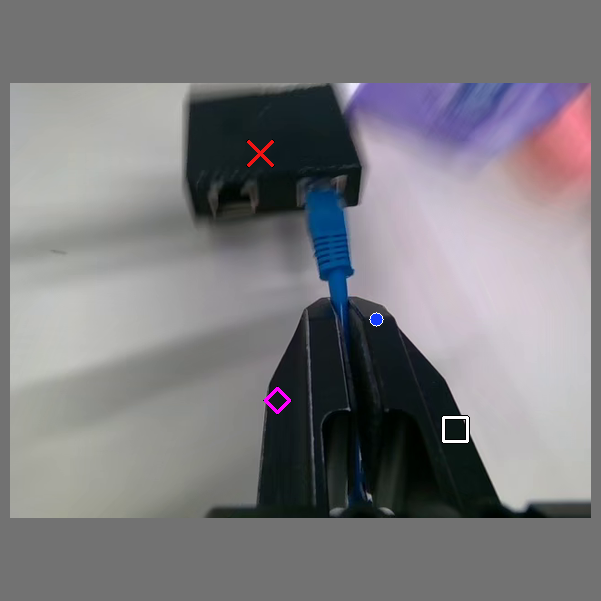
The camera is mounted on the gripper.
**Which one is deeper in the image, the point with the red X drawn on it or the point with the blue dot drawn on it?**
the point with the red X drawn on it

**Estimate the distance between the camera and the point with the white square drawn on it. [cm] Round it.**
6 centimetres

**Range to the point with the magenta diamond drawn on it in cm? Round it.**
6 centimetres

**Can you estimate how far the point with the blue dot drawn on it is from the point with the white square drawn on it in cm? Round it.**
3 centimetres

